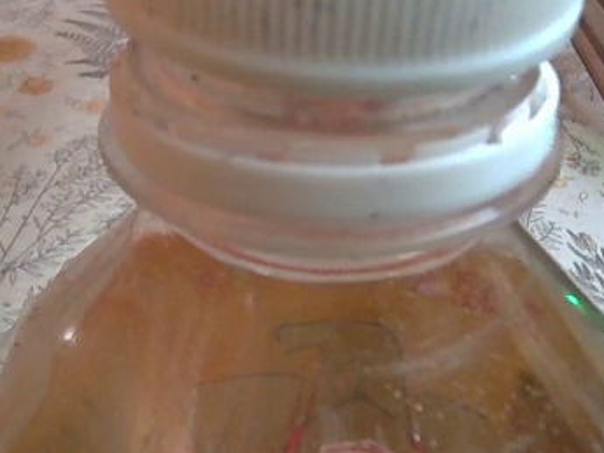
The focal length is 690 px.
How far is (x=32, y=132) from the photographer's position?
0.35 meters

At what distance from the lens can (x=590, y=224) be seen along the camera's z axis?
1.043 feet

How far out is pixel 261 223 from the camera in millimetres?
50

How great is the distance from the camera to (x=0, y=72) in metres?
0.39

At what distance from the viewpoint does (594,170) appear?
354 millimetres

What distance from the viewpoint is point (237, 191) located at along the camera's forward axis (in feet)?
0.16

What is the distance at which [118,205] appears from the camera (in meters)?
0.30

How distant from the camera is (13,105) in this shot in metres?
0.37

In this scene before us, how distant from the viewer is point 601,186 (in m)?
0.34
